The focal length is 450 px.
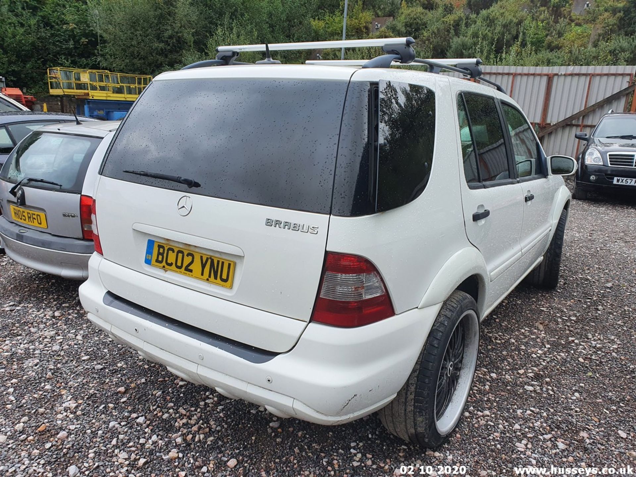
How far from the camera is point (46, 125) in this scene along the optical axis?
16.3 feet

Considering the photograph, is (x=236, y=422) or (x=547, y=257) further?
(x=547, y=257)

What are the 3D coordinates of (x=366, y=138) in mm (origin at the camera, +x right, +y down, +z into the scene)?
(180, -375, 1677)

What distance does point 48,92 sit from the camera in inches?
1001

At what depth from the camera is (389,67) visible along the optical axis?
2.04 meters

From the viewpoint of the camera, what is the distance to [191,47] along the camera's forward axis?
24.9m

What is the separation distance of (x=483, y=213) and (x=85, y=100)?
22413 millimetres

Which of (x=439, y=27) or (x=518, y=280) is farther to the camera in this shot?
(x=439, y=27)

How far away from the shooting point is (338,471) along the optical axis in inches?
83.9

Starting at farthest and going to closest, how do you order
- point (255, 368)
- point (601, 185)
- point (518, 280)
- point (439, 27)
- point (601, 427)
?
point (439, 27), point (601, 185), point (518, 280), point (601, 427), point (255, 368)

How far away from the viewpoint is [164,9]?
2491cm

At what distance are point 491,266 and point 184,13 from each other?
86.4ft

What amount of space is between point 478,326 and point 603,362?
4.58 ft

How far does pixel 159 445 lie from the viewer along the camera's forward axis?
2.27 metres

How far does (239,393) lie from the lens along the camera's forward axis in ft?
6.03

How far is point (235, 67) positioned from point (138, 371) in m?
2.00

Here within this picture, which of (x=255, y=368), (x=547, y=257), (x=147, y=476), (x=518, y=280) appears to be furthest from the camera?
(x=547, y=257)

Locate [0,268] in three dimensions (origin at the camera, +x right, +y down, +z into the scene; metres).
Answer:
(-3.33, 0.31, 4.71)

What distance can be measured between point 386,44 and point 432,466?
205cm

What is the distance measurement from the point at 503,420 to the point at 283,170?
1.91 meters

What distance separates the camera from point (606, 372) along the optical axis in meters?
3.05

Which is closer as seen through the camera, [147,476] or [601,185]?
[147,476]

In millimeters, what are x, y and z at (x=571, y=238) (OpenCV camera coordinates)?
(3638, -2, 6430)
